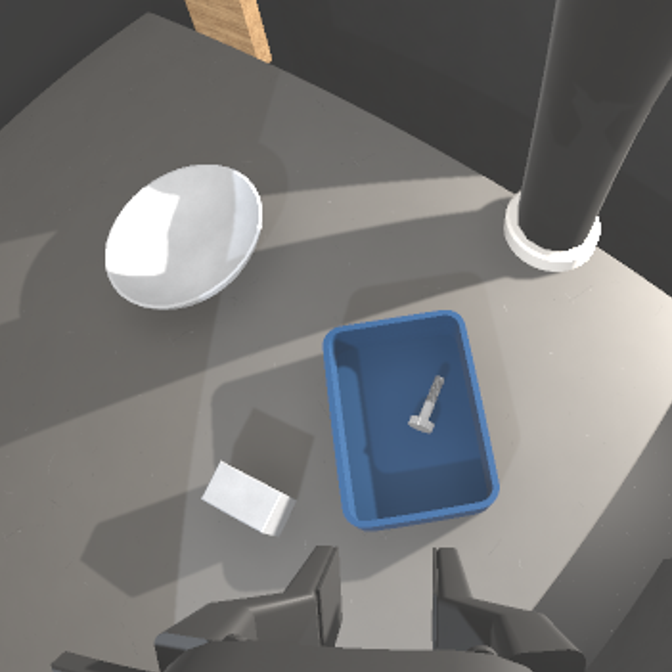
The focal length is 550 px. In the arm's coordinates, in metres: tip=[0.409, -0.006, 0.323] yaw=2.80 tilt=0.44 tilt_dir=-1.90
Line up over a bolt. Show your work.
Bolt: pixel (427, 408)
Where the gripper would land: (416, 573)
Offset right in the image ≈ 0.008 m
Offset up in the image ≈ 0.126 m
Image right, in the arm's axes = (cos(yaw), sin(yaw)) = (cos(2.80), sin(2.80)) = (-0.942, 0.335)
Image up, in the arm's axes = (-sin(yaw), cos(yaw)) = (-0.335, -0.942)
Move = offset right × image right + offset up × image up = 0.008 × (-0.942, 0.335) + 0.126 × (-0.335, -0.942) = (-0.050, -0.116) m
Target = tip + move = (0.409, -0.006) + (-0.050, -0.116) = (0.359, -0.122) m
Distance to move = √((-0.050)² + (-0.116)²) = 0.126 m
Lined up before the move (within 0.02 m)? 0.126 ≥ 0.02, so no
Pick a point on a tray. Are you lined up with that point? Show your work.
Tray: pixel (383, 410)
Where the gripper would land: (416, 573)
Offset right in the image ≈ -0.028 m
Offset up in the image ≈ 0.128 m
Image right, in the arm's axes = (cos(yaw), sin(yaw)) = (cos(2.80), sin(2.80)) = (-0.942, 0.335)
Image up, in the arm's axes = (-sin(yaw), cos(yaw)) = (-0.335, -0.942)
Move = offset right × image right + offset up × image up = -0.028 × (-0.942, 0.335) + 0.128 × (-0.335, -0.942) = (-0.017, -0.130) m
Target = tip + move = (0.409, -0.006) + (-0.017, -0.130) = (0.392, -0.136) m
Distance to move = √((-0.017)² + (-0.130)²) = 0.131 m
Lined up (within 0.02 m)? 0.131 ≥ 0.02, so no
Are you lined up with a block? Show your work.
Block: pixel (249, 500)
Where the gripper would land: (416, 573)
Offset right in the image ≈ -0.117 m
Offset up in the image ≈ 0.046 m
Image right, in the arm's axes = (cos(yaw), sin(yaw)) = (cos(2.80), sin(2.80)) = (-0.942, 0.335)
Image up, in the arm's axes = (-sin(yaw), cos(yaw)) = (-0.335, -0.942)
Move = offset right × image right + offset up × image up = -0.117 × (-0.942, 0.335) + 0.046 × (-0.335, -0.942) = (0.095, -0.083) m
Target = tip + move = (0.409, -0.006) + (0.095, -0.083) = (0.504, -0.089) m
Distance to move = √(0.095² + (-0.083)²) = 0.126 m
Lined up (within 0.02 m)? 0.126 ≥ 0.02, so no
